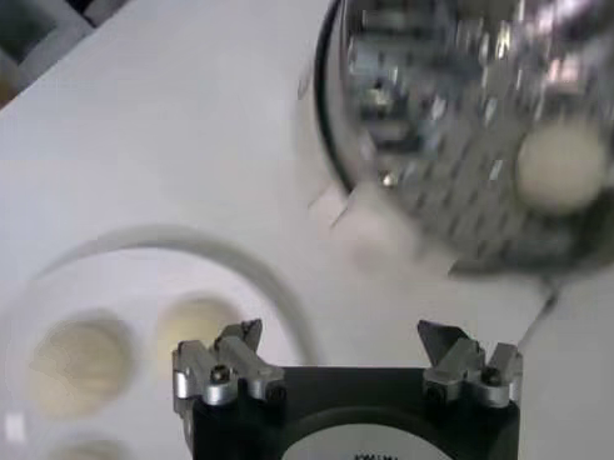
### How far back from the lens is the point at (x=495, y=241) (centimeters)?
34.5 centimeters, roughly.

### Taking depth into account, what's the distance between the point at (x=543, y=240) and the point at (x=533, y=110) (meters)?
roughly 0.117 meters

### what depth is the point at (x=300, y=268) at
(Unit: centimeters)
The depth is 45.7 centimeters.

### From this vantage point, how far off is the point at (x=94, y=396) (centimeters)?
37.5 centimeters or so.

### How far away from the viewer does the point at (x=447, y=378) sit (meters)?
I'd estimate 0.150 meters.

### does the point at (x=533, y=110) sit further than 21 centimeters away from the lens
yes

